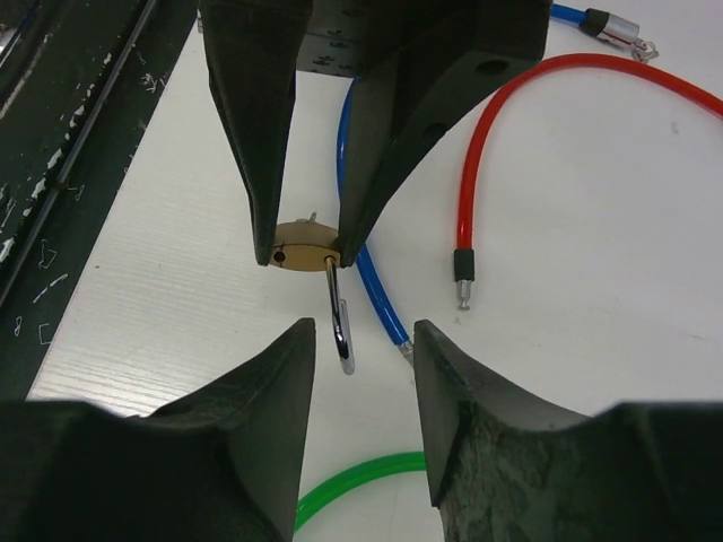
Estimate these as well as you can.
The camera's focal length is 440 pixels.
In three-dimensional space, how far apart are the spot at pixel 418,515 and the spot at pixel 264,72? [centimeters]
approximately 29.3cm
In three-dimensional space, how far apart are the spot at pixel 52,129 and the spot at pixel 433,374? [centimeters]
approximately 34.0cm
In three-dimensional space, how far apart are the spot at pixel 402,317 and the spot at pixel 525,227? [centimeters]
approximately 14.7cm
